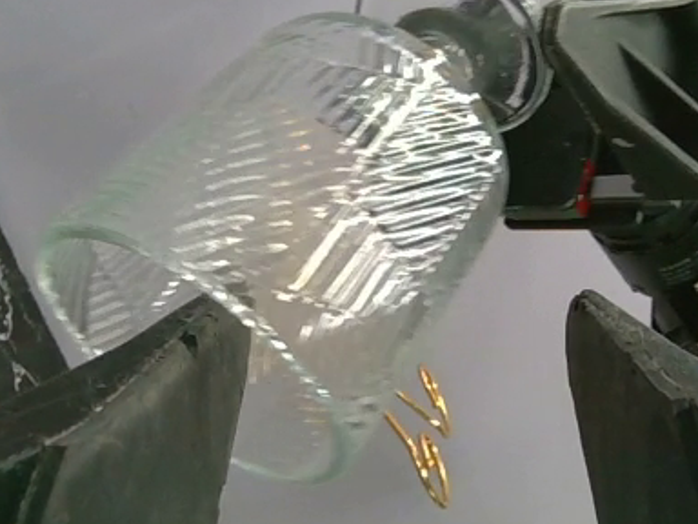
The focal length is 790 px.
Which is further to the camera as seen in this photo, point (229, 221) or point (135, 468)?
point (229, 221)

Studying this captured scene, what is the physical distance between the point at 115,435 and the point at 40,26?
75.5 cm

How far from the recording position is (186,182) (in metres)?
0.126

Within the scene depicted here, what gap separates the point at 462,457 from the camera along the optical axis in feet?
2.522

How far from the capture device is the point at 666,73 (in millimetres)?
231

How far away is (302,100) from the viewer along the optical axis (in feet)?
0.452

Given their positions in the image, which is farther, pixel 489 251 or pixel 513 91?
pixel 489 251

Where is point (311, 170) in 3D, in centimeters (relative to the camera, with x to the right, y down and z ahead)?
(-0.6, -1.5, 13.2)

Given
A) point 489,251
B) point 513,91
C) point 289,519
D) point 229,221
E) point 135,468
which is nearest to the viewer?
point 135,468

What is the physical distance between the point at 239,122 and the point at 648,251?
0.230 meters

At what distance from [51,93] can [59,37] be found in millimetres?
54

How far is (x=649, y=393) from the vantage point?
9.5 cm

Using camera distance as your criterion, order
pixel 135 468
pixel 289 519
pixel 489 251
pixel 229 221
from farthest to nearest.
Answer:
pixel 289 519
pixel 489 251
pixel 229 221
pixel 135 468

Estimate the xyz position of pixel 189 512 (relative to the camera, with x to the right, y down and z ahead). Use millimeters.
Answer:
(-22, 35, 117)

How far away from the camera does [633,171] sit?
0.218 meters

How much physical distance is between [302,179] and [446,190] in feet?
0.096

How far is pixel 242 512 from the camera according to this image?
816mm

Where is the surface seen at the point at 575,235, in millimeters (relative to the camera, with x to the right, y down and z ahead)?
(208, -24, 705)

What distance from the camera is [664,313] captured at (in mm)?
362

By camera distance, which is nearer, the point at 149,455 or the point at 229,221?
the point at 149,455

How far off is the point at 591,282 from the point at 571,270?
2.2 cm

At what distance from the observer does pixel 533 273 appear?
0.720 metres
